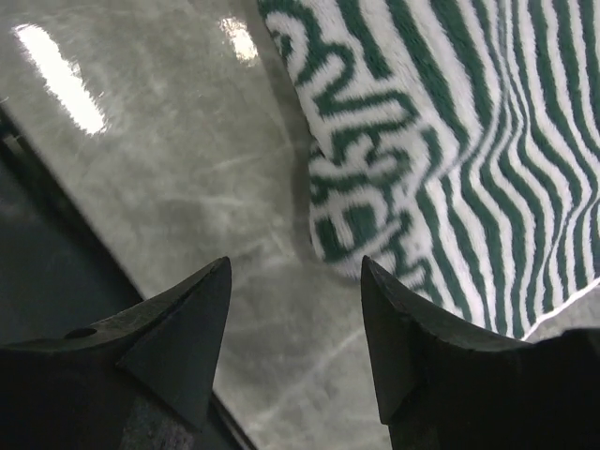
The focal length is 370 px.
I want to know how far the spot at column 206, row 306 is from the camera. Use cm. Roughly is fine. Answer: 11 centimetres
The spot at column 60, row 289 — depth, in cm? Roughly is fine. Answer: 16 centimetres
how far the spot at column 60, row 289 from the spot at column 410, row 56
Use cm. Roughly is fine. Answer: 18 centimetres
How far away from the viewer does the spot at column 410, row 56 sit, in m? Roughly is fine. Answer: 0.16 metres
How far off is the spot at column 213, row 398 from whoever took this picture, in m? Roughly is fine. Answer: 0.20 metres
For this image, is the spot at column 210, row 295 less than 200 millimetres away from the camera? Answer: Yes
